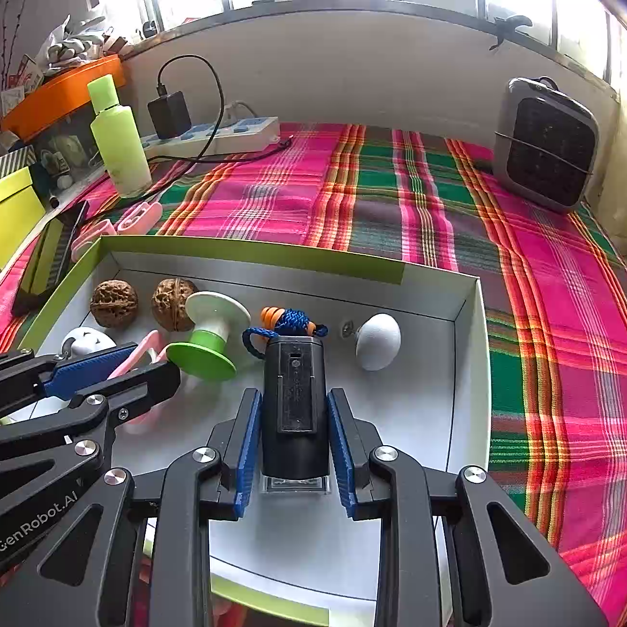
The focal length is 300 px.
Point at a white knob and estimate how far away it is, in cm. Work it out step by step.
Location: (377, 340)
Opposite edges: (378, 313), (378, 370)
Span in the image = 370 − 313 = 57 px
True span ≈ 2.5 cm
Distance = focal length × true span / span in the image = 300 × 2.5 / 57 = 13.2 cm
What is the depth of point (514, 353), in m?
0.130
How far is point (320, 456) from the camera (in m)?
0.099
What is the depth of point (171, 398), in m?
0.138
